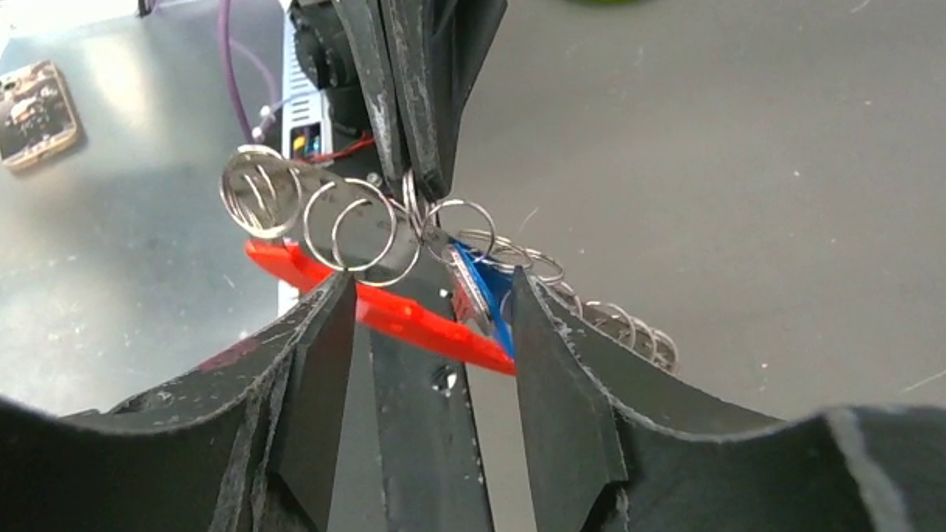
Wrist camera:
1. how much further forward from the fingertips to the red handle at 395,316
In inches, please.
In the gripper's forward direction, the gap from the tips to the red handle at 395,316 measures 0.6 in.
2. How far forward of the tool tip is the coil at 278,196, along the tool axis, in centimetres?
For the fingertips to be even with the coil at 278,196, the arm must advance 1.8 cm.
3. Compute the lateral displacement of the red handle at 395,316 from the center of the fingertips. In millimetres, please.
The TCP must translate sideways to align with the red handle at 395,316, by 13 mm to the left.
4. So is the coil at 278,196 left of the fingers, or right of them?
Measured against the claw, the coil at 278,196 lies left.
